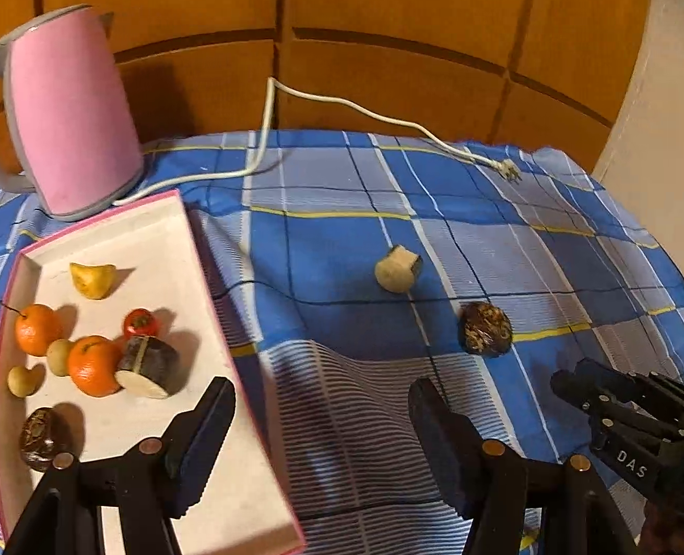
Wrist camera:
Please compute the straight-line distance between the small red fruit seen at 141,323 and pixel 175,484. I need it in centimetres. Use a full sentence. A straight line from the small red fruit seen at 141,323 to pixel 175,484 would be 14.6 cm long.
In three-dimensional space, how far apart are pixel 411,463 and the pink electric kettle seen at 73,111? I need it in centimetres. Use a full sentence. Measured in 3D, the distance from pixel 411,463 to the pink electric kettle seen at 73,111 is 40.7 cm.
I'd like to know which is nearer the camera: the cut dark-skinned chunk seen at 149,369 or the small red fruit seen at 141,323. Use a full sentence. The nearer to the camera, of the cut dark-skinned chunk seen at 149,369 and the small red fruit seen at 141,323, is the cut dark-skinned chunk.
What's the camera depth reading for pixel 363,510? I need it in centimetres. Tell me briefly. Pixel 363,510 sits 14.1 cm from the camera.
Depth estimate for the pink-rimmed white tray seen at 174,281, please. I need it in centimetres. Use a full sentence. From the lens, the pink-rimmed white tray seen at 174,281 is about 22.8 cm away.
